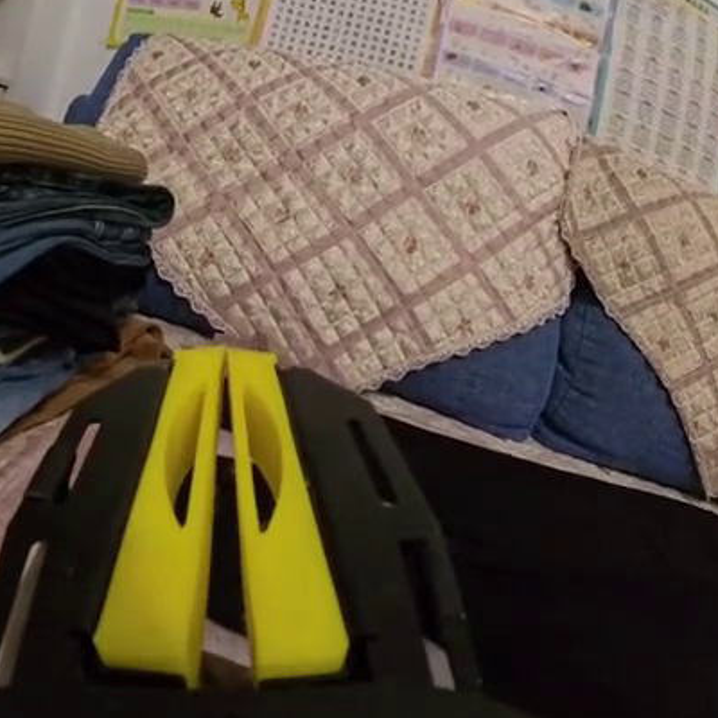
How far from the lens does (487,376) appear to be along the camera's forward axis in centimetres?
89.4

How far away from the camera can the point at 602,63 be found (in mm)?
1470

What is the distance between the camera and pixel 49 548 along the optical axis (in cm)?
6.4

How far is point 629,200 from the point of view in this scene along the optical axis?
0.846 m

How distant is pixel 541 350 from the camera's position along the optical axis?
907mm

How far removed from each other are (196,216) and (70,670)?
79.4 centimetres

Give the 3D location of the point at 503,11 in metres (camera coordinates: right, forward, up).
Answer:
(0.552, 1.467, 1.141)

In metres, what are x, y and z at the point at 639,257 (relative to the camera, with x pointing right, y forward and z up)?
(0.523, 0.865, 0.177)

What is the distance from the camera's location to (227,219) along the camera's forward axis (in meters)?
0.771

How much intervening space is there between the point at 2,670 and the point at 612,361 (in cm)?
101.2

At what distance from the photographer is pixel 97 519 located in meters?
0.070

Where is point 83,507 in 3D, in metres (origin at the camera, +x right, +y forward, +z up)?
(-0.043, 0.071, -0.025)

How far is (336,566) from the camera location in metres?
0.075

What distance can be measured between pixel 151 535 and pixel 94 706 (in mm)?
30

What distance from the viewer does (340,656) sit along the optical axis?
0.064 metres
